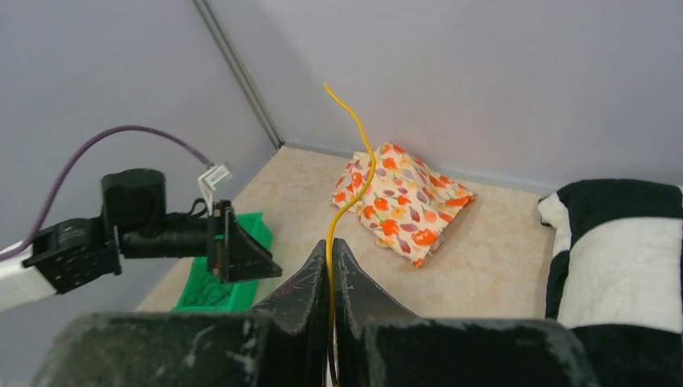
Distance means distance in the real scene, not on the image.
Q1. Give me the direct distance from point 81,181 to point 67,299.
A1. 266 mm.

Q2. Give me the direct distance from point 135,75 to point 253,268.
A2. 583 mm.

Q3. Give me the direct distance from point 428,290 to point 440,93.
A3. 392 mm.

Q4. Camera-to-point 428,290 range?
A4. 648 mm.

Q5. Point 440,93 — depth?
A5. 709 mm.

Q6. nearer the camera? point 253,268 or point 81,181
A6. Point 253,268.

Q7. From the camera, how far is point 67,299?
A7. 761 mm.

